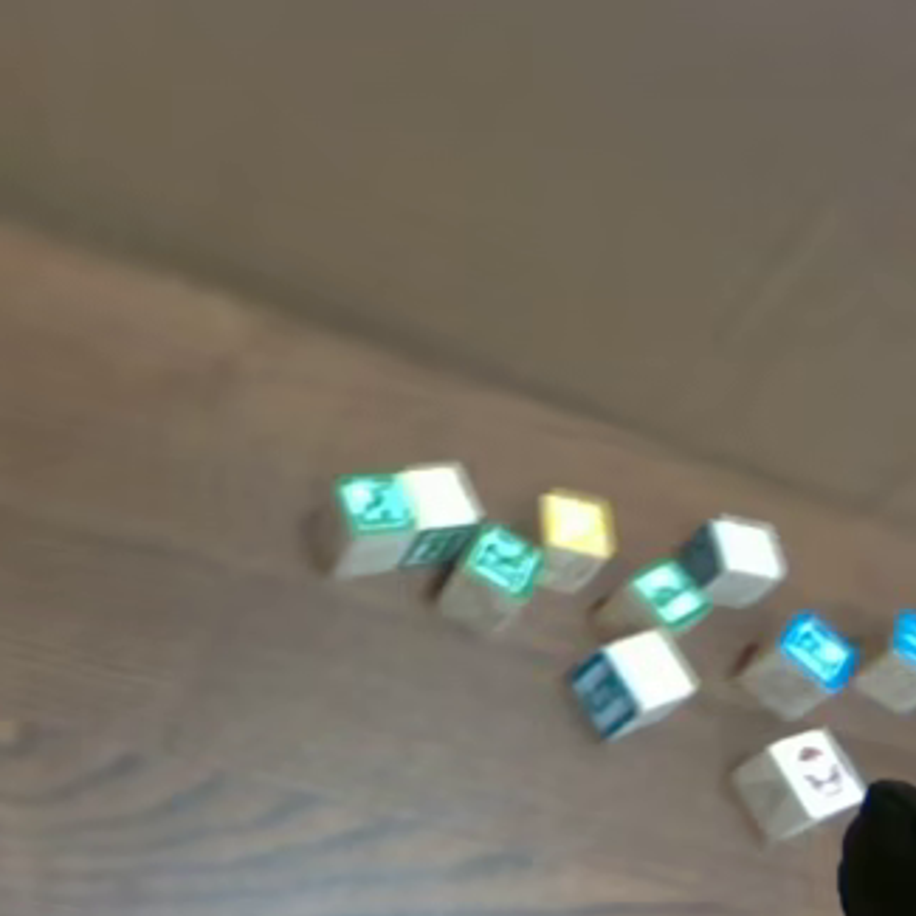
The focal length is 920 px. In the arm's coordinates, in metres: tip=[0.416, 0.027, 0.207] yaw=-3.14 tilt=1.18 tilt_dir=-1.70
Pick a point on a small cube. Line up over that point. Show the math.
Small cube: pixel (629, 680)
Where the gripper would land: below the image
Offset right in the image ≈ 0.172 m
Offset up in the image ≈ 0.150 m
Image right, in the arm's axes = (cos(yaw), sin(yaw)) = (cos(-3.14), sin(-3.14)) = (-1.000, -0.002)
Image up, in the arm's axes = (-sin(yaw), cos(yaw)) = (0.002, -1.000)
Move = offset right * image right + offset up * image up = 0.172 * (-1.000, -0.002) + 0.150 * (0.002, -1.000) = (-0.172, -0.150) m
Goal = tip + move = (0.416, 0.027) + (-0.172, -0.150) = (0.244, -0.123) m
Length of the move = sqrt((-0.172)^2 + (-0.150)^2) = 0.228 m
Lined up before the move (within 0.02 m)? 0.228 >= 0.02, so no
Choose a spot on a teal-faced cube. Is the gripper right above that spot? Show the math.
Teal-faced cube: pixel (486, 593)
Where the gripper would land: below the image
Offset right in the image ≈ 0.116 m
Offset up in the image ≈ 0.185 m
Image right, in the arm's axes = (cos(yaw), sin(yaw)) = (cos(-3.14), sin(-3.14)) = (-1.000, -0.002)
Image up, in the arm's axes = (-sin(yaw), cos(yaw)) = (0.002, -1.000)
Move = offset right * image right + offset up * image up = 0.116 * (-1.000, -0.002) + 0.185 * (0.002, -1.000) = (-0.116, -0.185) m
Goal = tip + move = (0.416, 0.027) + (-0.116, -0.185) = (0.300, -0.158) m
Length of the move = sqrt((-0.116)^2 + (-0.185)^2) = 0.218 m
Lined up (within 0.02 m)? 0.218 >= 0.02, so no
